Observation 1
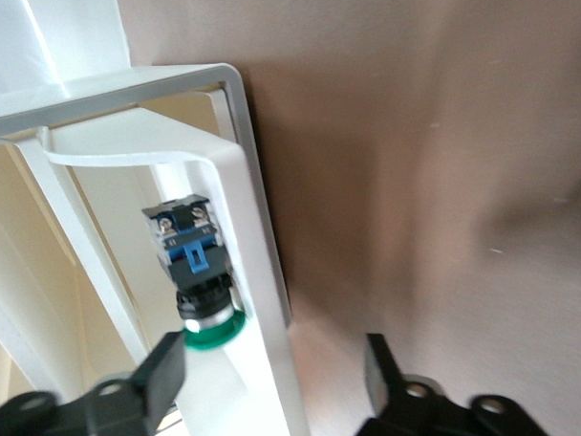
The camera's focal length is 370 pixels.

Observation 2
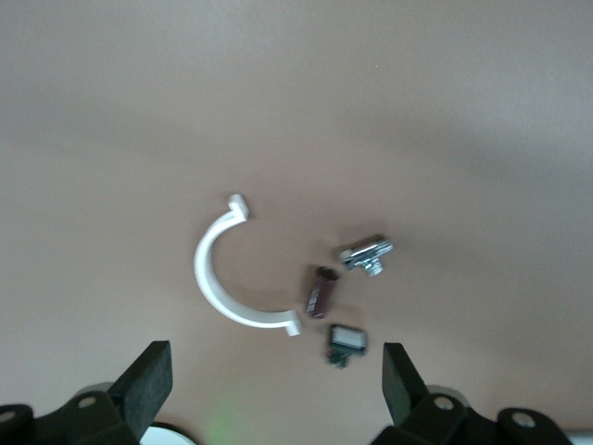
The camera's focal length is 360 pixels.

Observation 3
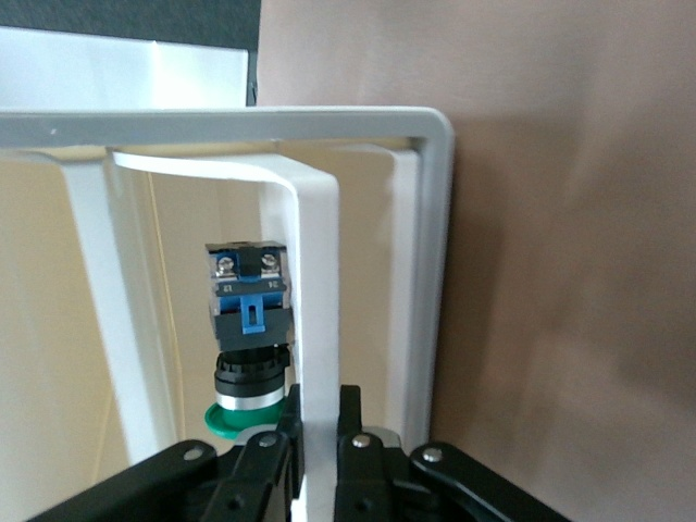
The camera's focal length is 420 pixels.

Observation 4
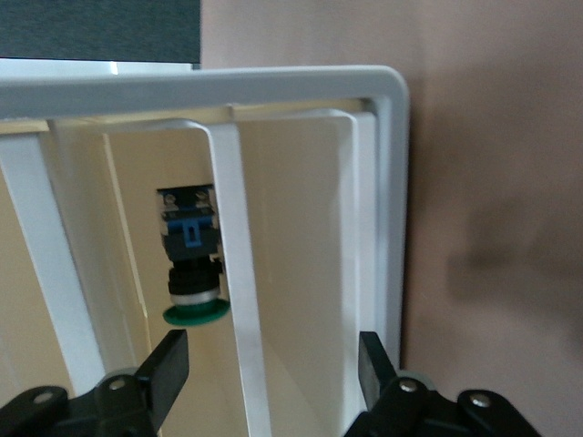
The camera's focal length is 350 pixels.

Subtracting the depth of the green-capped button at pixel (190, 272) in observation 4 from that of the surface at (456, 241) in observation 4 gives -3.6 cm.
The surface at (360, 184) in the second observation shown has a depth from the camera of 40.5 cm.
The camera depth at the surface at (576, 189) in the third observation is 14.9 cm.
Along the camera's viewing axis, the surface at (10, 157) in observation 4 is 10.8 cm out.
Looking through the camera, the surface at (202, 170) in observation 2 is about 41.1 cm away.
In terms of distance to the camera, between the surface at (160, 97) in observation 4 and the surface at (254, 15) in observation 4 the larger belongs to the surface at (254, 15) in observation 4.
